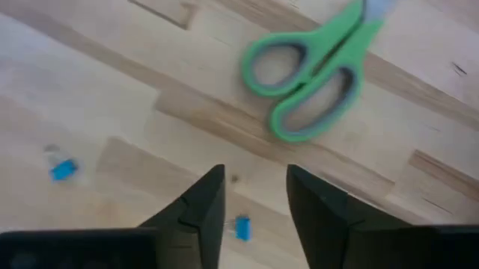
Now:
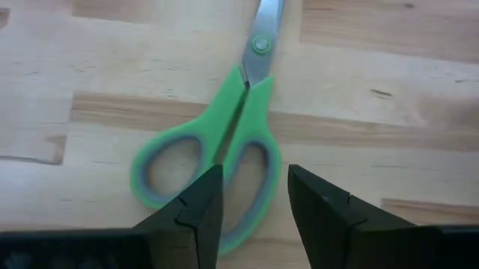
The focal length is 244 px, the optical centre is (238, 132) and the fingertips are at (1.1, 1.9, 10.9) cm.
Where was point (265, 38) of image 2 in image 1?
out of view
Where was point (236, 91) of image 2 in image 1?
[348, 23]
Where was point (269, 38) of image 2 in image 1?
out of view
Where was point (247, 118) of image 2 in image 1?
[349, 48]
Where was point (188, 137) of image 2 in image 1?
[294, 45]
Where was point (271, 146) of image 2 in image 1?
[359, 75]
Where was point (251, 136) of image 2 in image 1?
[346, 63]
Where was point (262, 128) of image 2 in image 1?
[357, 61]
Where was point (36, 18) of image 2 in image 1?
out of view
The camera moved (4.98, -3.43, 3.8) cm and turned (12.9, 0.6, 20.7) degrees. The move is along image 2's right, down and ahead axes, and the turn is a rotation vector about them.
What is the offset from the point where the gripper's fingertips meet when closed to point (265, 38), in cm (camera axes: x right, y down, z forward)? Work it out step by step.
Same point in image 1: out of view, so can't triangulate
Depth: about 13.9 cm
Right of the camera = (x - centre x) * depth / focal length = (265 - 238) * 13.9 / 244 = 1.5 cm
Down from the camera = (y - centre y) * depth / focal length = (38 - 132) * 13.9 / 244 = -5.4 cm
From the fingertips = (right, down, depth) - fingertips = (1.5, -5.4, 13.9) - (1.1, 1.9, 10.9) = (0.4, -7.3, 3.0) cm
Between the fingers? no
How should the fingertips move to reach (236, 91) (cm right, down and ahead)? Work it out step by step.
Same point in image 1: (348, 23)
Lens distortion: small
Corrected for the turn = (348, 23) rotated by (-12.9, -0.6, -20.7) degrees = (304, 55)
Parallax in x = 304 - 236 = 68 px
Pixels from centre = 304 - 238 = 66 px
Depth = (focal length * move right - pixels from centre * move ahead) / parallax = (244 * 4.98 - 66 * 3.8) / 68 = (1215.12 - 250.8) / 68 = 964.32 / 68 = 14.2 cm
Right of the camera = (x - centre x) * depth / focal length = (236 - 238) * 14.2 / 244 = -0.1 cm
Down from the camera = (y - centre y) * depth / focal length = (91 - 132) * 14.2 / 244 = -2.4 cm
From the fingertips = (right, down, depth) - fingertips = (-0.1, -2.4, 14.2) - (1.1, 1.9, 10.9) = (-1.2, -4.3, 3.3) cm
Between the fingers? no
